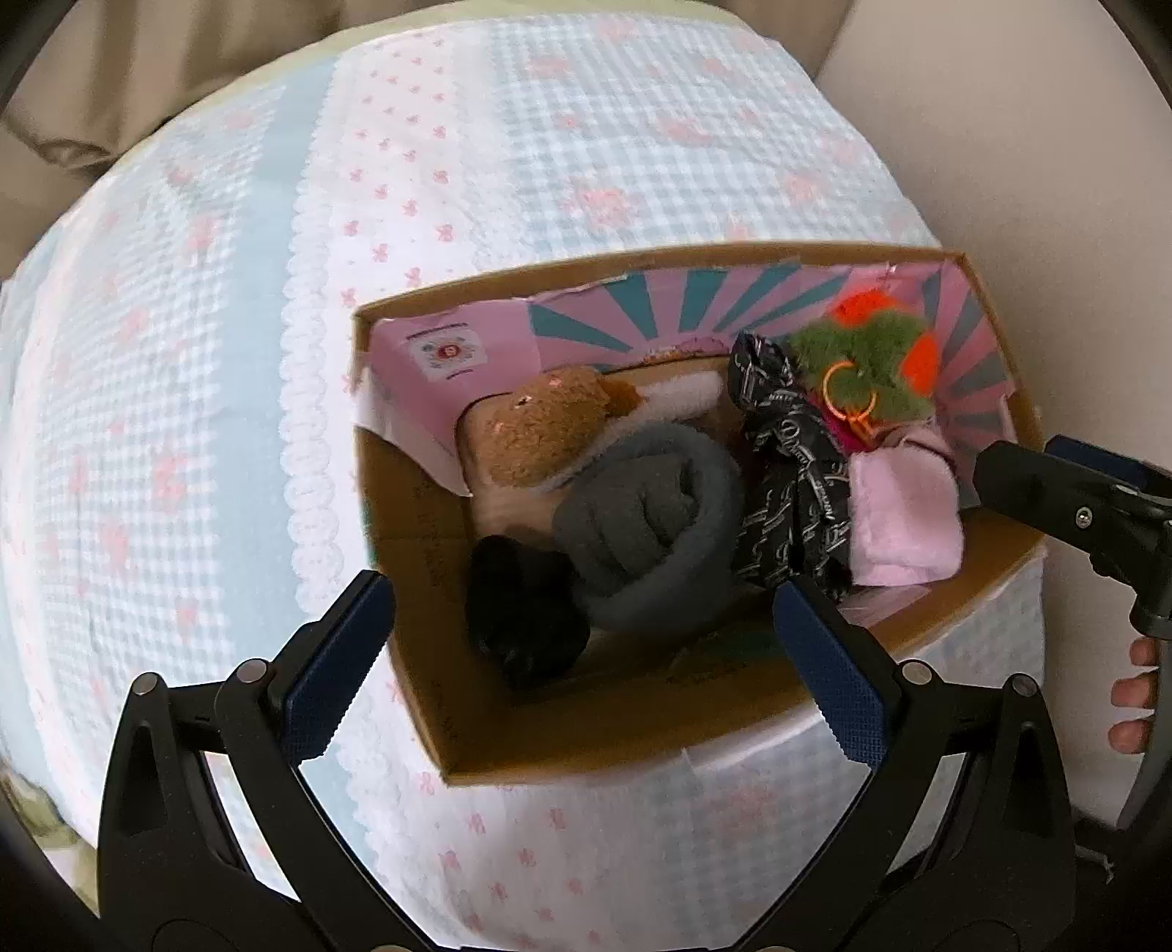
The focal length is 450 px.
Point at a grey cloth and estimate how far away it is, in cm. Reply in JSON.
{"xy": [649, 523], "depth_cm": 13.8}
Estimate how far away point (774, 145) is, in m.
0.238
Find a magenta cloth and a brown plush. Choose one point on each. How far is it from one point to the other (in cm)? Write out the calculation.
Magenta cloth: pixel (905, 497), depth ≈ 14.3 cm
Brown plush: pixel (551, 418), depth ≈ 15.5 cm
Gap across the image ≈ 14.1 cm
Depth gap = 15.5 − 14.3 = 1.2 cm
Straight-line distance = √(gap across the image² + depth gap²) = √(14.1² + 1.2²) = 14.2 cm
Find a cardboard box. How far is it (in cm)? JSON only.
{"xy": [482, 731], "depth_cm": 12.7}
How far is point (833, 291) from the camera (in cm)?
16.1
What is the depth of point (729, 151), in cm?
23.2
